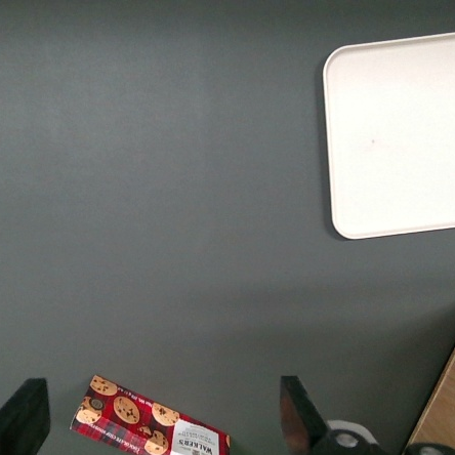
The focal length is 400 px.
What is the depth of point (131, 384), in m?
0.629
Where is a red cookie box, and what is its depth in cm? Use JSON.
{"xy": [151, 430], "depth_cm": 58.0}
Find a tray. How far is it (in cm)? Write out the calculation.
Pixel: (413, 133)
Endpoints: (417, 37), (430, 230)
Apparent size = sqrt((430 - 417)^2 + (230 - 37)^2) = 193 px
Actual size: about 27.0 cm
Depth = focal length * actual size / apparent size = 400 * 27.0 / 193 = 56.0 cm
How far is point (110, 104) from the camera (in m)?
0.560
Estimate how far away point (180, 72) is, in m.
0.553
